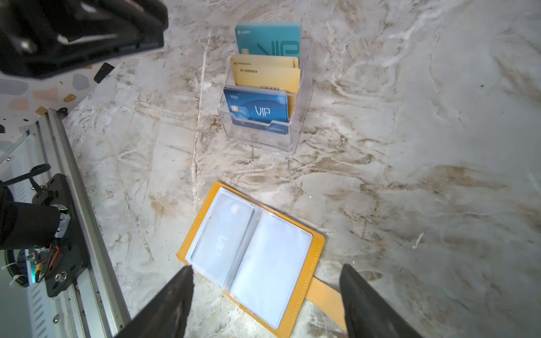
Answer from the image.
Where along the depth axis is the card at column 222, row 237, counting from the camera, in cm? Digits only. 23.1
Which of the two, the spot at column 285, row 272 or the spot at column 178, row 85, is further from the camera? spot at column 178, row 85
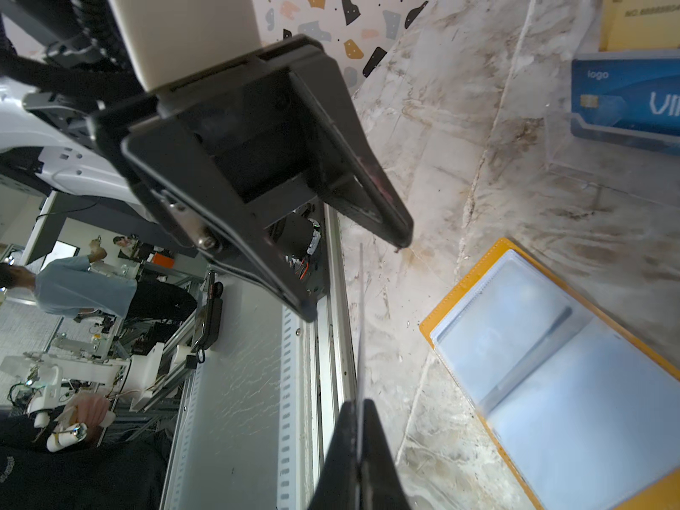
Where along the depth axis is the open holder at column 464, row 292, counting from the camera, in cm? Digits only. 23.2
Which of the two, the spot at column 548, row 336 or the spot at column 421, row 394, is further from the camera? spot at column 421, row 394
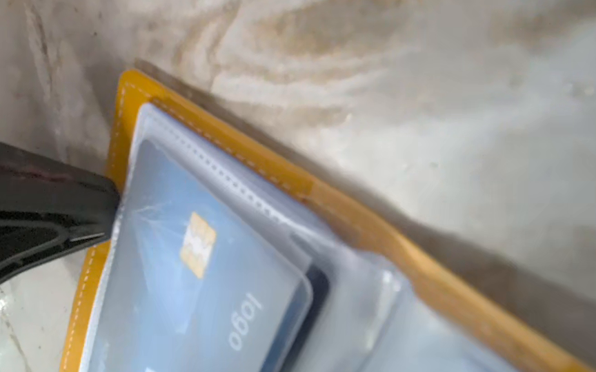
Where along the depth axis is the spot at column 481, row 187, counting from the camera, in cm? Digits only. 7.6
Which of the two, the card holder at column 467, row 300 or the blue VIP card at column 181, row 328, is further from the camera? blue VIP card
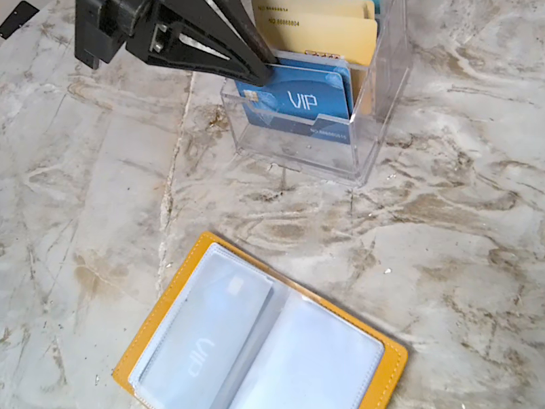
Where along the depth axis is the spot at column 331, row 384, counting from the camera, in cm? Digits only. 24.4
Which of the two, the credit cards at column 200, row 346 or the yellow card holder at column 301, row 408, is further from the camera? credit cards
